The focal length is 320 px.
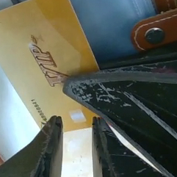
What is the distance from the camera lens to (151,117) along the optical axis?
0.157 meters

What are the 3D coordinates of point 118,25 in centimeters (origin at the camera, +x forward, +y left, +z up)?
(16.0, -1.5, 3.2)

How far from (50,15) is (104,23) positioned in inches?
1.11

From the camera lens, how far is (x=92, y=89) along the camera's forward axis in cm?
16.5

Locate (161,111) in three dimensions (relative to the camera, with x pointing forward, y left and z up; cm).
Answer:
(15.3, -3.5, -1.1)

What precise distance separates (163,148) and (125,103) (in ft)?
0.098

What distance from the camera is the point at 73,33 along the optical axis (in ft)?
0.506

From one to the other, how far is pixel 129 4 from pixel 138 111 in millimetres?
52

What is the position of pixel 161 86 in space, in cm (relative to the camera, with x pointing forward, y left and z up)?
(14.6, -3.3, 0.1)

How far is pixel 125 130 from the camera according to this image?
0.169 meters

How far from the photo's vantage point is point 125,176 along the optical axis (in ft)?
0.271

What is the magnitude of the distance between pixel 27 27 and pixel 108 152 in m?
0.084

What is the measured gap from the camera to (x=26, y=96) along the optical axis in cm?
19.0

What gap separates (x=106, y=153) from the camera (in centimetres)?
10.4

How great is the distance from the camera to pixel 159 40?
15.9cm

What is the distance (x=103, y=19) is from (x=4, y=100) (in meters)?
0.077

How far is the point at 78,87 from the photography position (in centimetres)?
16.8

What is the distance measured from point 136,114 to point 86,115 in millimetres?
37
